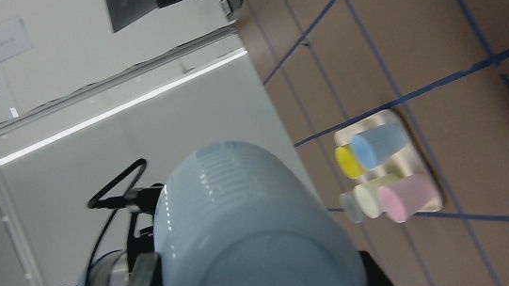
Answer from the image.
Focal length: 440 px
### Rotate the picture so its left edge becomes the top. Is the cup now below or above the pale grey-blue plastic tumbler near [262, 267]? Answer in JSON.
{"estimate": "below"}

### To guard the pale grey-blue plastic tumbler against a sideways collision with the cup, on which side of the pale grey-blue plastic tumbler should a bumper go, left or right? Answer in JSON.
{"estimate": "right"}

### If the pale grey-blue plastic tumbler and the cup were slid sideways until both sat on one line of sight from the camera, which would block the view of the other, the pale grey-blue plastic tumbler or the cup? Answer in JSON.
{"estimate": "the pale grey-blue plastic tumbler"}

### Suppose a cable pulls the pale grey-blue plastic tumbler and the cup toward the lens at the same speed. Does the pale grey-blue plastic tumbler arrive first? Answer in JSON.
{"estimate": "yes"}

